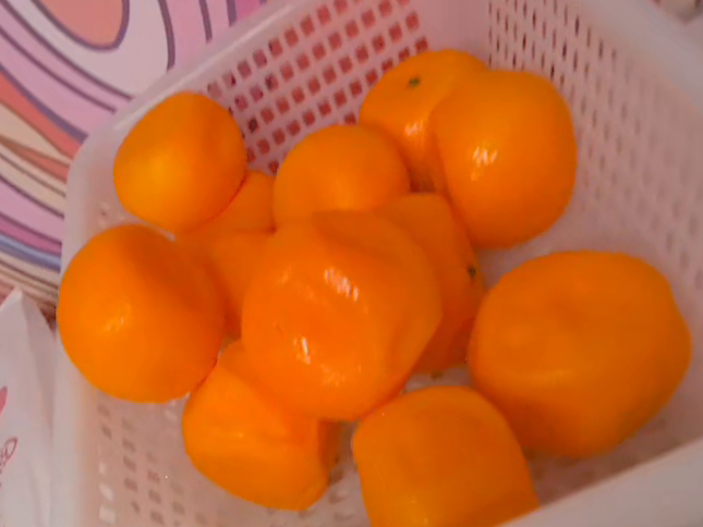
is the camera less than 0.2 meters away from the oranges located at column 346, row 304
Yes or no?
No.

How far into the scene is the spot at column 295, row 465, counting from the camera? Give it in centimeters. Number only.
30.6

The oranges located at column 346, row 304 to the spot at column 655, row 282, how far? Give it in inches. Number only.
4.6

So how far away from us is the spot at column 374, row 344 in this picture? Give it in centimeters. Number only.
27.6

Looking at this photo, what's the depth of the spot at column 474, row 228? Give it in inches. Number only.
14.7

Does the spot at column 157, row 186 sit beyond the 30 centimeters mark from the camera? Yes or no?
Yes.

